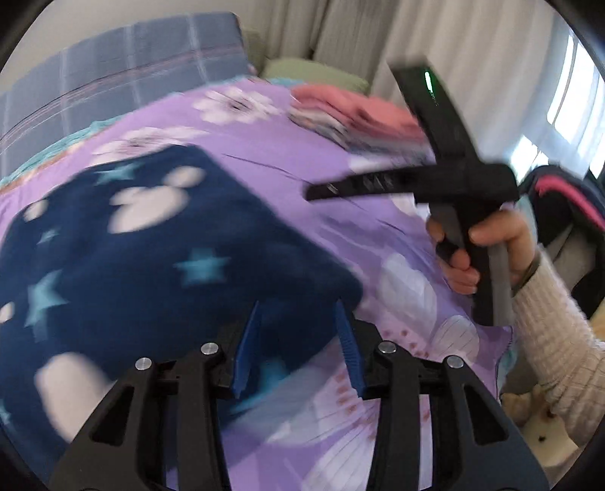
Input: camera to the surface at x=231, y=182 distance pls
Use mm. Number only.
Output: 191
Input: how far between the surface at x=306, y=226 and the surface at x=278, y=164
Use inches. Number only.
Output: 4.4
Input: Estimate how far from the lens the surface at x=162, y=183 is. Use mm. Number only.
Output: 181
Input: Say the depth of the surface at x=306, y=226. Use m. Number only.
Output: 0.237
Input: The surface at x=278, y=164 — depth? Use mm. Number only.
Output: 295
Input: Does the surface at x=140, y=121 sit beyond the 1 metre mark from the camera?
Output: no
